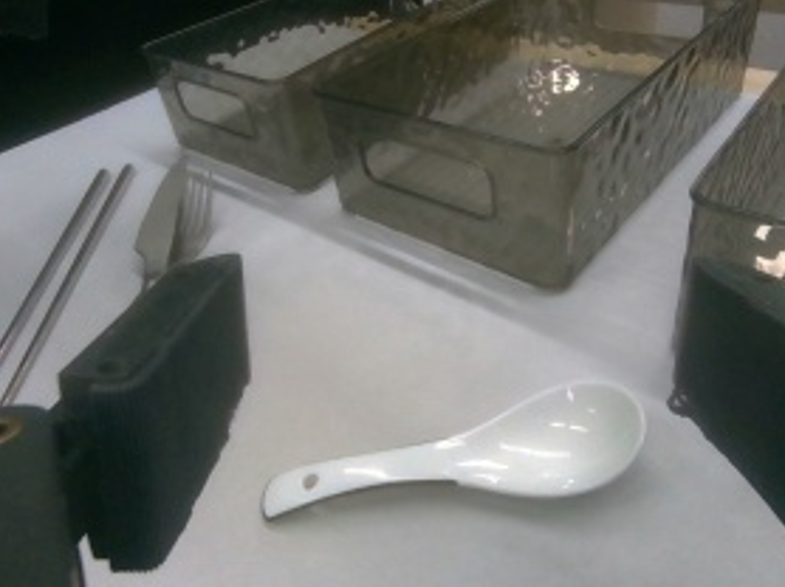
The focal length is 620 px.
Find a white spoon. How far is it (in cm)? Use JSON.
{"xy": [549, 452], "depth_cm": 22.5}
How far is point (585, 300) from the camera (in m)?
0.285
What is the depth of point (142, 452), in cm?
6.8
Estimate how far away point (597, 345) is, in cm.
26.2
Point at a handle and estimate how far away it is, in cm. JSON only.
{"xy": [317, 481], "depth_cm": 21.8}
